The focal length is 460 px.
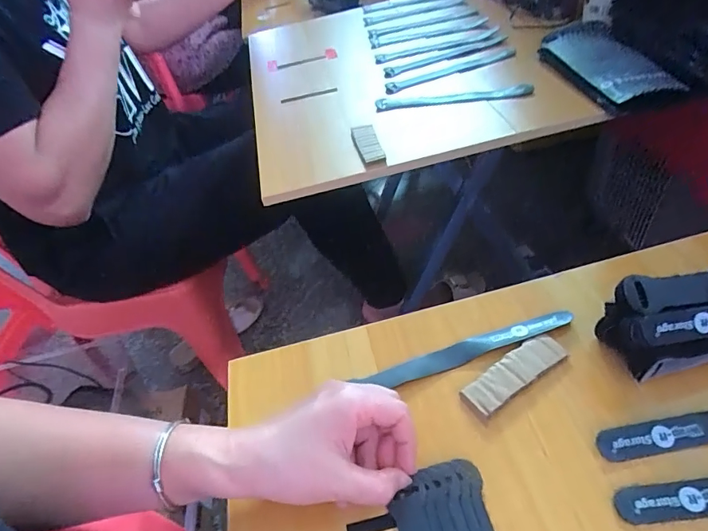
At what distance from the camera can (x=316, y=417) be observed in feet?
0.914

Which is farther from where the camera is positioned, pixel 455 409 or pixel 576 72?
pixel 576 72

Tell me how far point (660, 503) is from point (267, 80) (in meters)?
0.840

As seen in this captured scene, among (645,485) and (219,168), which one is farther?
(219,168)

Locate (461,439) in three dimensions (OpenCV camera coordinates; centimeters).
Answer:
(7.5, 12.2, 31.9)

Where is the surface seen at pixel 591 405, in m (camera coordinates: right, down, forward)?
(0.167, 0.099, 0.320)

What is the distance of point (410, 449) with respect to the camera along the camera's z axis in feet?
0.966

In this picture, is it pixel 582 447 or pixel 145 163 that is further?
pixel 145 163

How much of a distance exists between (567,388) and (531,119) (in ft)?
1.347

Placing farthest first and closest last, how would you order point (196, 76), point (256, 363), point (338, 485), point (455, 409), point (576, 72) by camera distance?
point (196, 76) > point (576, 72) > point (256, 363) > point (455, 409) > point (338, 485)

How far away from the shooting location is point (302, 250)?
118.0cm

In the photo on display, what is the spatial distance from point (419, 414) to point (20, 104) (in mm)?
616

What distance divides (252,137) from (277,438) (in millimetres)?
522

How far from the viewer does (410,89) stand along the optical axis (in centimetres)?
67.8

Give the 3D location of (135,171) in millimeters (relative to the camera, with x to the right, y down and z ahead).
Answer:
(-341, -147, 712)

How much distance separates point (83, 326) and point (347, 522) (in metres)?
0.688

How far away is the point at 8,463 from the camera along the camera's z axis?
0.865ft

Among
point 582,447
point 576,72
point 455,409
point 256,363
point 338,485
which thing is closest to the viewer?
point 338,485

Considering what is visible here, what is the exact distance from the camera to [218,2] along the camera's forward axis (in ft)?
3.233

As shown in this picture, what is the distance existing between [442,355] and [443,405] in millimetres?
42

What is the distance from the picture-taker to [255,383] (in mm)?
409

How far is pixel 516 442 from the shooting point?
308mm

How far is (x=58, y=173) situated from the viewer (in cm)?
53.9
